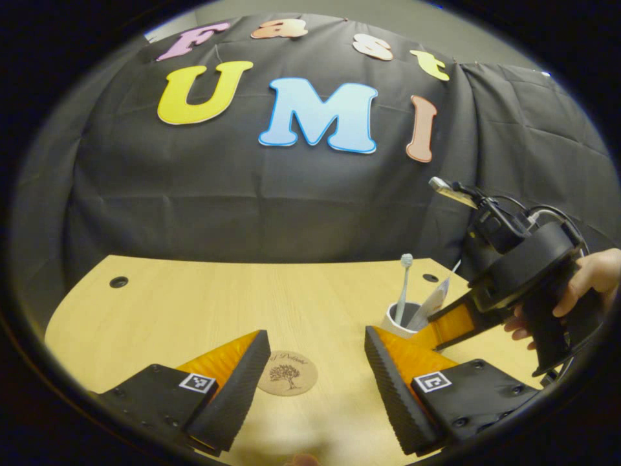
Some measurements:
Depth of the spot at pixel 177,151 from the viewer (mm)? 587 millimetres
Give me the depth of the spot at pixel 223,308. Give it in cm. 40.7 centimetres
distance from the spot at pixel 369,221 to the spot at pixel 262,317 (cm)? 59.1 centimetres
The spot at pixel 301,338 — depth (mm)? 347 millimetres
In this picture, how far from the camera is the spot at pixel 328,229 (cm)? 78.2 centimetres
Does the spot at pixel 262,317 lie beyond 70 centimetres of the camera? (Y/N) N
